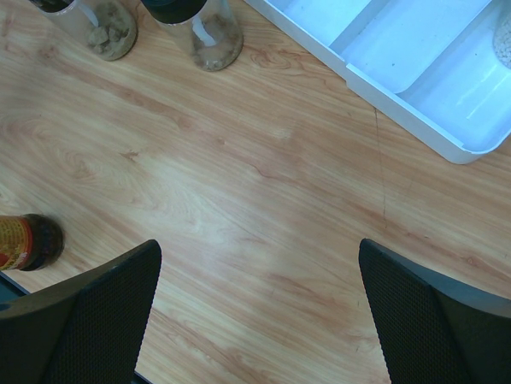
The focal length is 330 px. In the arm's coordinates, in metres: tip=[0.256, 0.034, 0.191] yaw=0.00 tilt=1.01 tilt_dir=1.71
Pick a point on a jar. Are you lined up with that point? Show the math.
Jar: pixel (202, 26)
Going straight down, the gripper lands at: (304, 248)
Offset right in the image ~ -0.078 m
Offset up in the image ~ 0.196 m
Image right, in the arm's axes = (cos(yaw), sin(yaw)) = (cos(0.00), sin(0.00)) = (1.000, 0.000)
Image up, in the arm's axes = (-sin(yaw), cos(yaw)) = (0.000, 1.000)
Move = offset right * image right + offset up * image up = -0.078 * (1.000, 0.000) + 0.196 * (0.000, 1.000) = (-0.078, 0.196) m
New position = tip + move = (0.256, 0.034) + (-0.078, 0.196) = (0.178, 0.230) m
Length of the move = sqrt((-0.078)**2 + 0.196**2) = 0.211 m
Lined up (within 0.02 m)? 0.211 >= 0.02, so no
